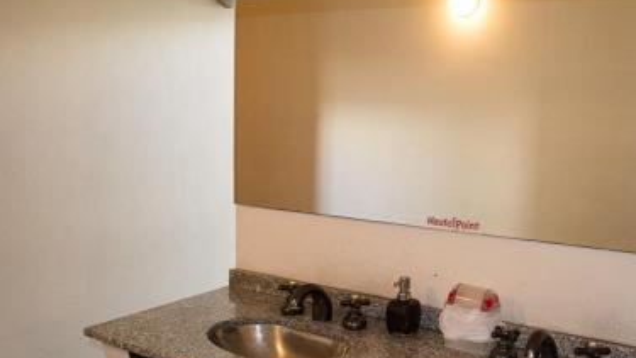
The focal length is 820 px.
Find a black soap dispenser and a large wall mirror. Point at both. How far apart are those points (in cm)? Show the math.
Black soap dispenser: pixel (404, 309), depth ≈ 225.3 cm
Large wall mirror: pixel (506, 100), depth ≈ 224.9 cm
Difference in the image plane ≈ 63.3 cm
Depth difference = 225.3 - 224.9 = 0.4 cm
Straight-line distance = √(difference in the image plane² + depth difference²) = √(63.3² + 0.4²) = 63.3 cm
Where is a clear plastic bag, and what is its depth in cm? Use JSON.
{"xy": [470, 316], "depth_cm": 217.5}
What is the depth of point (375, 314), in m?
2.40
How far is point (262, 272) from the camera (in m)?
2.69
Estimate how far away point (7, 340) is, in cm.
298.9
